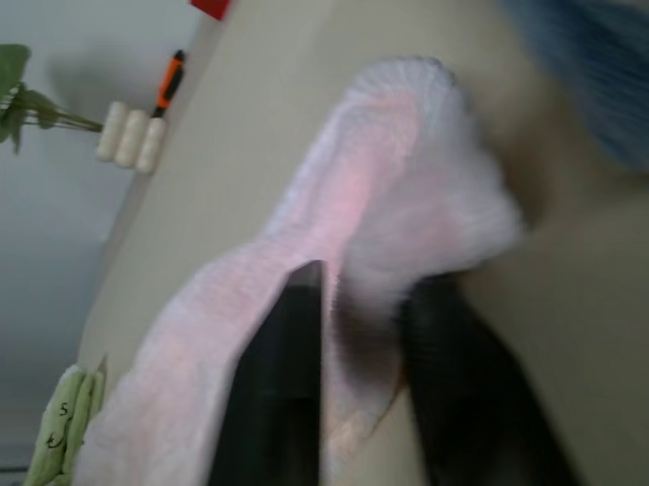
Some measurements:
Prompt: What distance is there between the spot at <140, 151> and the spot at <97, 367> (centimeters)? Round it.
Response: 31 centimeters

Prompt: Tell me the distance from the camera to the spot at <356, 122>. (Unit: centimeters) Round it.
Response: 13 centimeters

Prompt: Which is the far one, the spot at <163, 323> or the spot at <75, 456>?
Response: The spot at <75, 456>

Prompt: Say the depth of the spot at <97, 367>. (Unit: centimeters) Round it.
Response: 54 centimeters

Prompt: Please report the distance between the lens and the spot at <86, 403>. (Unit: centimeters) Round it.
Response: 46 centimeters

